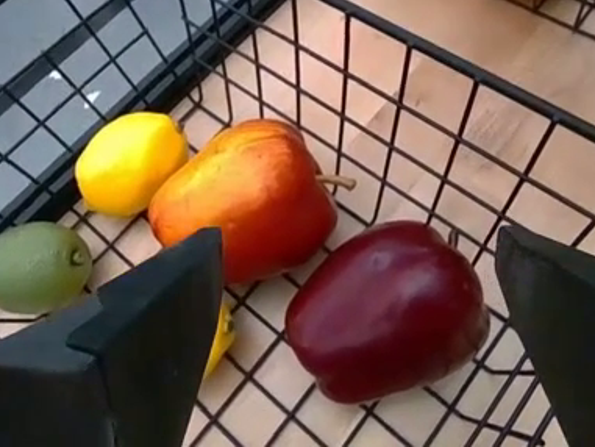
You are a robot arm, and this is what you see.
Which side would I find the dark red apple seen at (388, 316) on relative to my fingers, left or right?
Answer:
Looks like right.
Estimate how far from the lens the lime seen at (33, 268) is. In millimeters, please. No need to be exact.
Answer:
Somewhere near 252 mm.
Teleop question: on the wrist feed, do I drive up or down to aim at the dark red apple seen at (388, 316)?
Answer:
I'd say down.
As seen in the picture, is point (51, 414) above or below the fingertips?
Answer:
Point (51, 414) appears below the fingertips in the picture.
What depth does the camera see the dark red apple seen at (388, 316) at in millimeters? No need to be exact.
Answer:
Close to 196 mm.
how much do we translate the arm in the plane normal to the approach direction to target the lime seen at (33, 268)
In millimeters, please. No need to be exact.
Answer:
Translate 150 mm left and 76 mm down.
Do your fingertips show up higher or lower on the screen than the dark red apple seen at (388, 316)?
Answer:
The fingertips are higher in the image.
